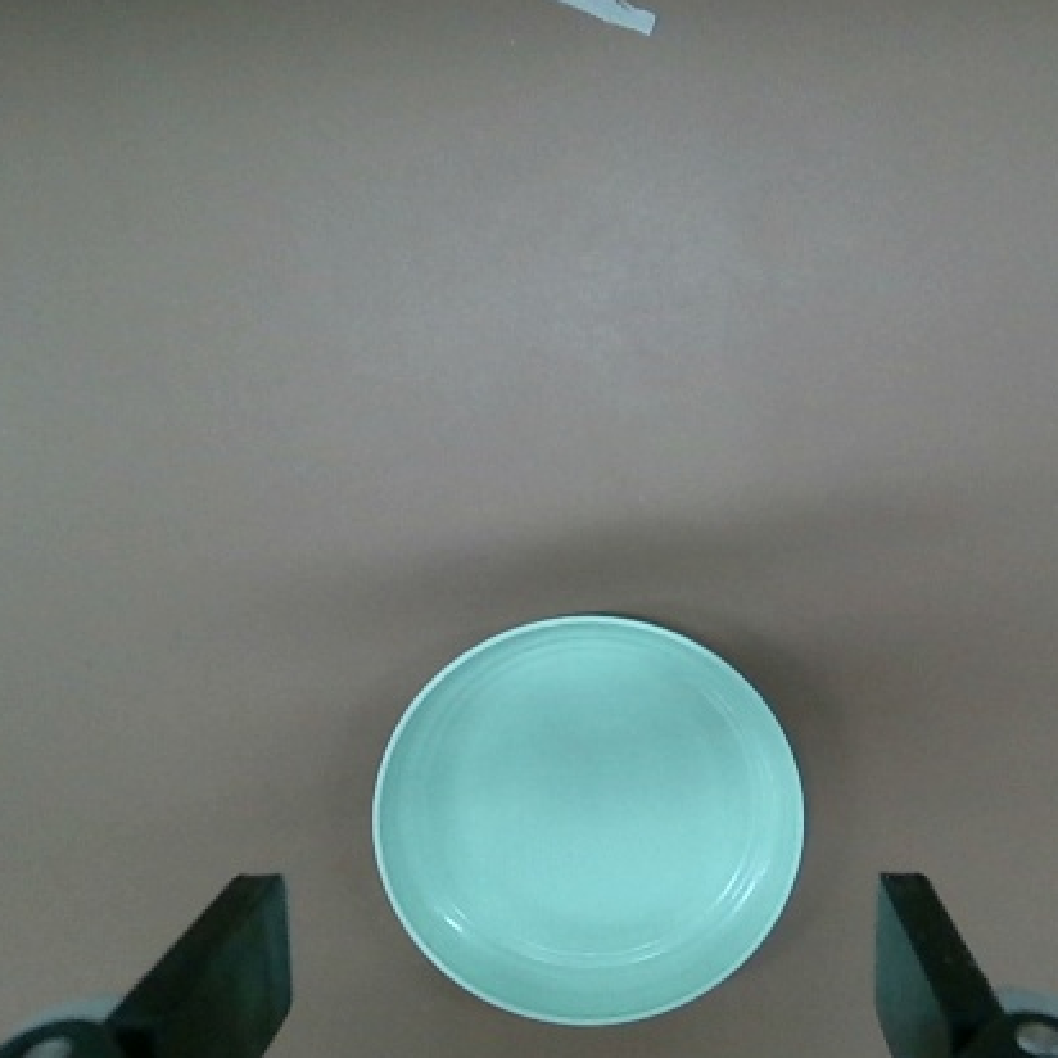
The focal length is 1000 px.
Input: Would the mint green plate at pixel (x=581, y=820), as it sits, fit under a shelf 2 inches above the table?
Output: yes
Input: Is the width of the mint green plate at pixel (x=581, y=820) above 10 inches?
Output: no
